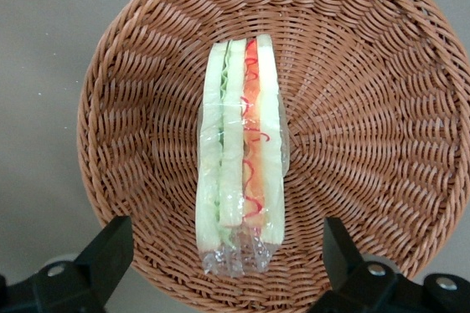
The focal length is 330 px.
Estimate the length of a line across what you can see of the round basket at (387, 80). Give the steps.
True size ≈ 28.7 cm
Edges: (85, 186), (468, 63)
Size in pixels = sqrt((468 - 85)^2 + (186 - 63)^2) = 402 px
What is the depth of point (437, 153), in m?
0.25
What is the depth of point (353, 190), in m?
0.28
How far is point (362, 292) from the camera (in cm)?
9.3
